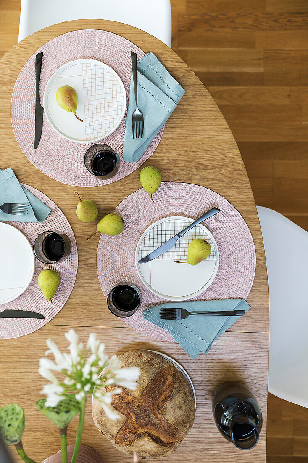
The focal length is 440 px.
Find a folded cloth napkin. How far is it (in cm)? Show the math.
Pixel: (150, 105)
Endpoints: (134, 162), (161, 63)
Size in pixels = √((161 − 134)² + (162 − 63)²) = 103 px
True size ≈ 24.6 cm
Depth = focal length × true size ÷ size in pixels = 440 × 24.6 ÷ 103 = 105.1 cm
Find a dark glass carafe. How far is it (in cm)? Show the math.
Pixel: (237, 414)
Endpoints: (225, 382), (250, 448)
Size in pixels = √((250 − 225)² + (448 − 382)²) = 71 px
True size ≈ 15.4 cm
Depth = focal length × true size ÷ size in pixels = 440 × 15.4 ÷ 71 = 95.4 cm
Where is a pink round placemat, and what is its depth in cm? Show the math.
Pixel: (187, 207)
Endpoints: (97, 255), (251, 236)
Size in pixels = √((251 − 97)² + (255 − 236)²) = 155 px
True size ≈ 37.2 cm
Depth = focal length × true size ÷ size in pixels = 440 × 37.2 ÷ 155 = 105.6 cm
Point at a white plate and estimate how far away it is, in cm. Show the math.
Pixel: (166, 265)
Endpoints: (157, 220), (192, 297)
Size in pixels = √((192 − 157)² + (297 − 220)²) = 85 px
True size ≈ 20.0 cm
Depth = focal length × true size ÷ size in pixels = 440 × 20.0 ÷ 85 = 103.5 cm
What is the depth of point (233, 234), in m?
1.050
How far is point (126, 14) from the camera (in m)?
1.266
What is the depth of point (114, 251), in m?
1.056
